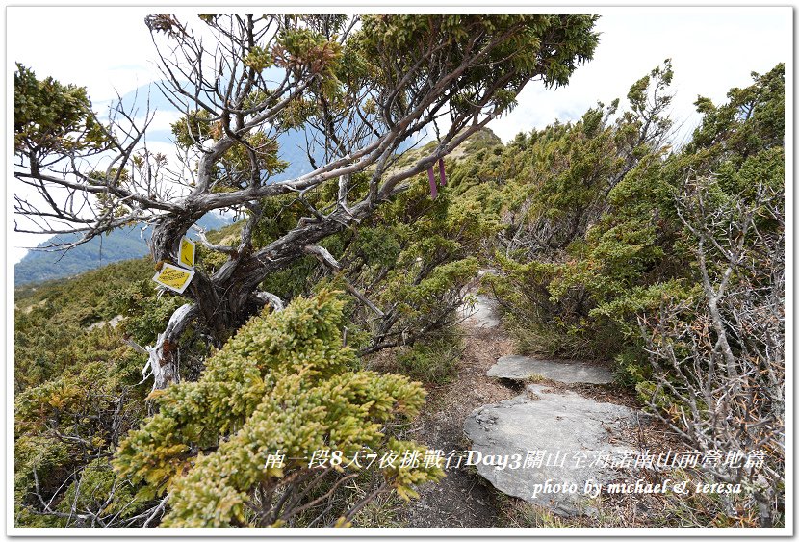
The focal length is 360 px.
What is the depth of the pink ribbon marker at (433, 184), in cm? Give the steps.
Edge pixels: (430, 166), (435, 198)
Physical size parallel to the image plane ≈ 31.3 cm
Size in the image = sqrt((435 - 430)^2 + (198 - 166)^2) = 32 px
Depth = focal length * physical size / size in the image = 360 * 31.3 / 32 = 352.1 cm
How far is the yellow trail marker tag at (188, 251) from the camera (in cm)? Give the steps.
Edge pixels: (187, 237), (186, 268)
Physical size parallel to the image plane ≈ 27.3 cm
Size in the image = sqrt((187 - 186)^2 + (268 - 237)^2) = 31 px
Depth = focal length * physical size / size in the image = 360 * 27.3 / 31 = 317.0 cm
